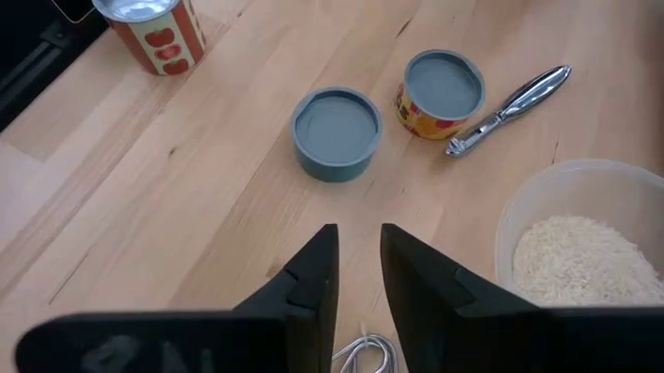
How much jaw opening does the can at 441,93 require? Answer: 2.8 in.
